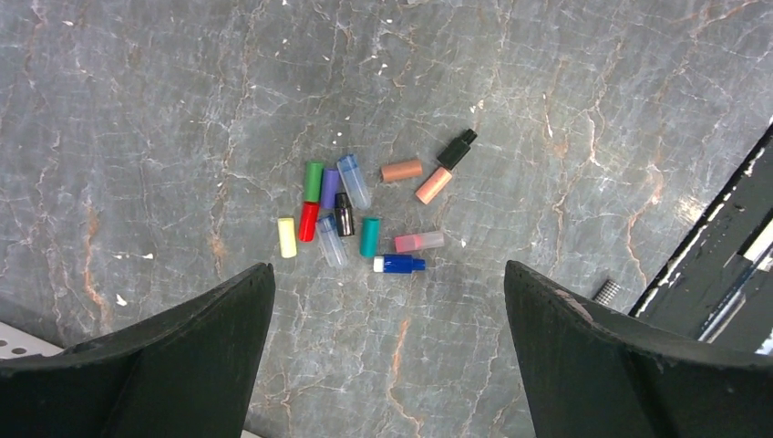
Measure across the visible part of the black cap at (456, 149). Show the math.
Actual span ≈ 3.5 cm
Edge pixels: (442, 166), (473, 131)
Span in the image = sqrt((473 - 442)^2 + (166 - 131)^2) = 47 px
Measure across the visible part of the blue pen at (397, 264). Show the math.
Actual span ≈ 4.1 cm
Edge pixels: (374, 264), (425, 264)
Span in the image = 425 - 374 = 51 px
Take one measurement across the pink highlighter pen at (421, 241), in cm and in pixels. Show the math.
Actual span ≈ 3.8 cm
Edge pixels: (395, 245), (443, 238)
Span in the image = sqrt((443 - 395)^2 + (245 - 238)^2) = 49 px
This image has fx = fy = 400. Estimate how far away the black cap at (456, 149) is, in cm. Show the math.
Depth = focal length * actual span / span in the image = 400 * 3.5 / 47 = 29.8 cm
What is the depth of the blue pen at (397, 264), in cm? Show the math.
Depth = focal length * actual span / span in the image = 400 * 4.1 / 51 = 32.2 cm
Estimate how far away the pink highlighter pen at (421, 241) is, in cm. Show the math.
Depth = focal length * actual span / span in the image = 400 * 3.8 / 49 = 31.0 cm
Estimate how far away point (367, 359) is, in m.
0.343
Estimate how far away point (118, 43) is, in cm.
28.4
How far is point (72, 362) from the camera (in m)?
0.061
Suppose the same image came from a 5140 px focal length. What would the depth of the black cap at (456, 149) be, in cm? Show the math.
Depth = focal length * actual span / span in the image = 5140 * 3.5 / 47 = 382.8 cm
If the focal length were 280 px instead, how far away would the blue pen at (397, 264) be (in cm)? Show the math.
Depth = focal length * actual span / span in the image = 280 * 4.1 / 51 = 22.5 cm
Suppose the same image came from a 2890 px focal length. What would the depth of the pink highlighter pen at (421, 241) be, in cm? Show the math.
Depth = focal length * actual span / span in the image = 2890 * 3.8 / 49 = 224.1 cm
